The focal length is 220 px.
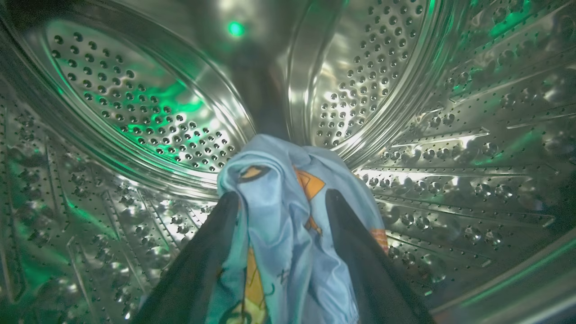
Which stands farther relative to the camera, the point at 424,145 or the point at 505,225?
the point at 424,145

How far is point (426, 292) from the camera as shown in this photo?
0.617ft

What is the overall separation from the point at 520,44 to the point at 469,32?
48 millimetres

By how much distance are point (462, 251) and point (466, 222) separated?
2.6 cm

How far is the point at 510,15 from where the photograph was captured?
176 mm

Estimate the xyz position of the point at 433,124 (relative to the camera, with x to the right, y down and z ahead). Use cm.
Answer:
(17.5, -3.9, 25.9)

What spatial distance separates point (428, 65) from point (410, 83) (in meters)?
0.03

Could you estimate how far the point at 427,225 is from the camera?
0.22 metres

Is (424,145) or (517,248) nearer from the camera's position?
(517,248)

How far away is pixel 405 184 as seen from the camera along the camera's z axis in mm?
264

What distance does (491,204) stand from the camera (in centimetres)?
18.5

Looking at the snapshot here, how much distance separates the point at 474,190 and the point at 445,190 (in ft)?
0.09

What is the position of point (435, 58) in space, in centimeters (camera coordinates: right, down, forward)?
(16.8, -11.2, 24.3)

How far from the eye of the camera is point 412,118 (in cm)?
28.1

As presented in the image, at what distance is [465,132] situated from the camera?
22.5cm

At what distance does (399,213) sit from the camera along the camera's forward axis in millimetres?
252

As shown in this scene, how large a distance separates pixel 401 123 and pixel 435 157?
6.6 centimetres

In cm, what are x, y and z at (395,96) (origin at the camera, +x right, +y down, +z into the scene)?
(14.1, -7.9, 28.2)

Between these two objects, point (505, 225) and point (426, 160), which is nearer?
point (505, 225)

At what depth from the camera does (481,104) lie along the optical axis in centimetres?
21.4

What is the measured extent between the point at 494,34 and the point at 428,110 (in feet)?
0.32
